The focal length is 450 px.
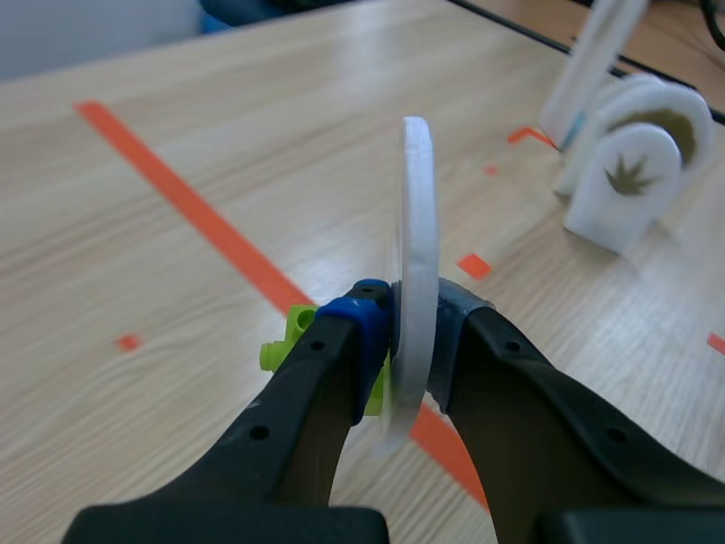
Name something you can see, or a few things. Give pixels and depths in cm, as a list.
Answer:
- standing plaque (620,169): 30.3 cm

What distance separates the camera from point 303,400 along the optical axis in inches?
3.64

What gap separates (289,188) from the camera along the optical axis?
0.334m

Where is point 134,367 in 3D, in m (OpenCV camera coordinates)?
(-0.120, 0.045, 0.227)

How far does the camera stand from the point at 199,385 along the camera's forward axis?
8.91 inches

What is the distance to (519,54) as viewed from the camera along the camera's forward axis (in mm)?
558

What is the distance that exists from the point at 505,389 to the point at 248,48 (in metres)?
0.485

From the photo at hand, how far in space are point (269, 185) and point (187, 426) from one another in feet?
0.613

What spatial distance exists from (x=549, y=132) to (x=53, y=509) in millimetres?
466

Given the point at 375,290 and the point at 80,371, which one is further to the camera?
the point at 80,371

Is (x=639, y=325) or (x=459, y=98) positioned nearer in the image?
(x=639, y=325)

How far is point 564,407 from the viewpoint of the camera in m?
0.088

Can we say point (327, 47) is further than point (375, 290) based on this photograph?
Yes

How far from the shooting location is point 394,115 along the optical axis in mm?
424

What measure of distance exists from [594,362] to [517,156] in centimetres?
21.3

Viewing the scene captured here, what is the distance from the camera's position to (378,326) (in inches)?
5.37

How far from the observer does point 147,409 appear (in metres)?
0.215

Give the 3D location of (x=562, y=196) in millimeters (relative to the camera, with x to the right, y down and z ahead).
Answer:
(166, -72, 377)
